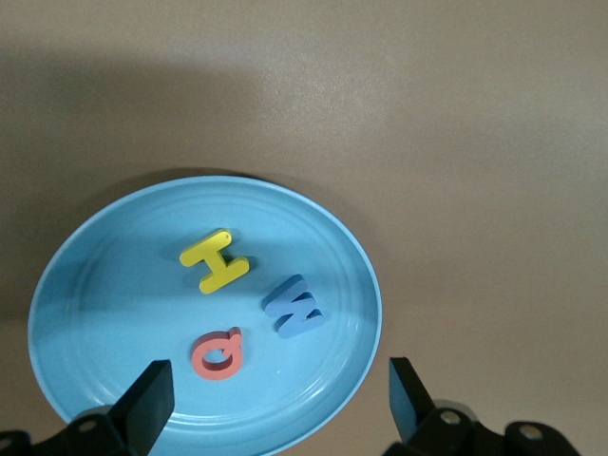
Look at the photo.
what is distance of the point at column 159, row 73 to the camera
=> Roughly 18.5 centimetres.
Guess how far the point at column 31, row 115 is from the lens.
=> Roughly 17.9 centimetres.
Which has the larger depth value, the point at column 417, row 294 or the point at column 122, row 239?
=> The point at column 417, row 294.
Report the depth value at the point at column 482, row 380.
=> Roughly 30.8 centimetres.
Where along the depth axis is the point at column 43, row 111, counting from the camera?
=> Roughly 18.0 centimetres.
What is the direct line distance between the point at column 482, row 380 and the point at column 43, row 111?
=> Roughly 35.9 centimetres.
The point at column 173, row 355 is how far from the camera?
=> Roughly 23.4 centimetres.
